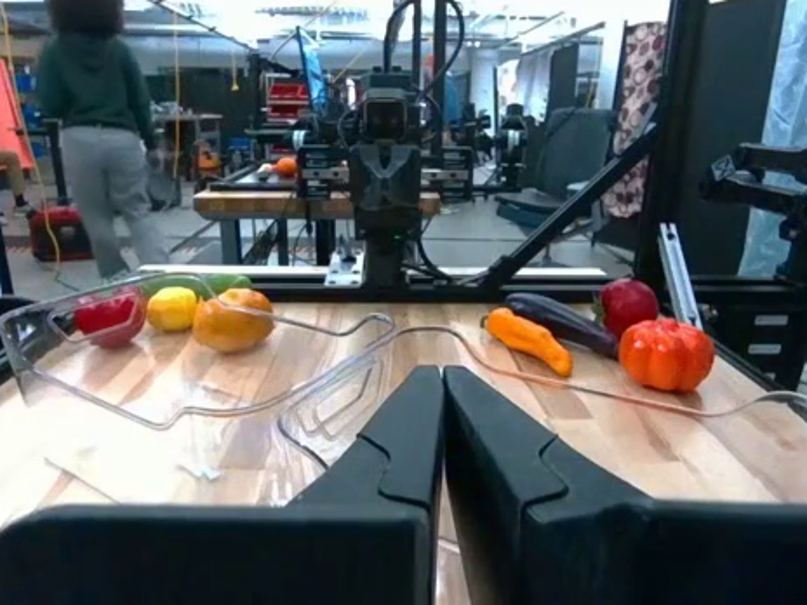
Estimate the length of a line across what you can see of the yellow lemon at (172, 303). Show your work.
Physical size: about 5.0 cm
Endpoints: (172, 287), (172, 331)
Size in the image = 331 - 287 = 44 px
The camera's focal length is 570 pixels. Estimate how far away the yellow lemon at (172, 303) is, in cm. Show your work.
Depth = focal length * physical size / size in the image = 570 * 5.0 / 44 = 64.8 cm
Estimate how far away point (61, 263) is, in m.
3.885
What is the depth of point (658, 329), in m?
0.532
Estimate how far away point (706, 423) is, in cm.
47.7
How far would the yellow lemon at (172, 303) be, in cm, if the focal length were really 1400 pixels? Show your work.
Depth = focal length * physical size / size in the image = 1400 * 5.0 / 44 = 159.1 cm
